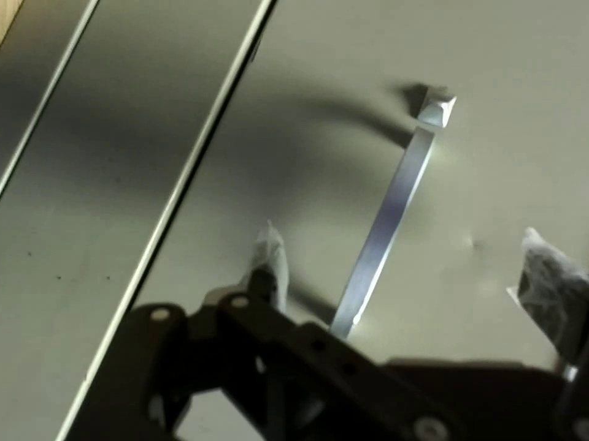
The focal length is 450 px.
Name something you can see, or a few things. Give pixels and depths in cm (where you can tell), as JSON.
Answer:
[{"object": "handle", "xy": [383, 232]}, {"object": "latch", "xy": [437, 107], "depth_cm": 18.0}, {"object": "bottom drawer", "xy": [503, 123]}]

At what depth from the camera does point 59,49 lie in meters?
0.198

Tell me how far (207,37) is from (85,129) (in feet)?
0.215

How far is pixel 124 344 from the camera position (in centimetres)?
9.9

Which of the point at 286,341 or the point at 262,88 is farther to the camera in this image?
the point at 262,88

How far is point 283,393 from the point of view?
9.8 cm

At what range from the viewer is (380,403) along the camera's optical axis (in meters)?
0.073

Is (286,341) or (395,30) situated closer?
(286,341)

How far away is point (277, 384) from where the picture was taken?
0.096m

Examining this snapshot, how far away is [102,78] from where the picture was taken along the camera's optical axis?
197 millimetres

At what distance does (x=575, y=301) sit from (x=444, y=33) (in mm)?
121

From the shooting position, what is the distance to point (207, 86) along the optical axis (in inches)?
7.60

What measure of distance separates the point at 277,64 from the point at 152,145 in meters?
0.064

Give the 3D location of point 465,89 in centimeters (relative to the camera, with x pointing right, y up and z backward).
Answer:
(7.2, 5.5, -18.6)

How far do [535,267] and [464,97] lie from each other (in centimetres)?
7.8

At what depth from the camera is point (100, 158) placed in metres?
0.194

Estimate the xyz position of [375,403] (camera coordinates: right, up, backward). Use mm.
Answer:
(13, -30, -73)
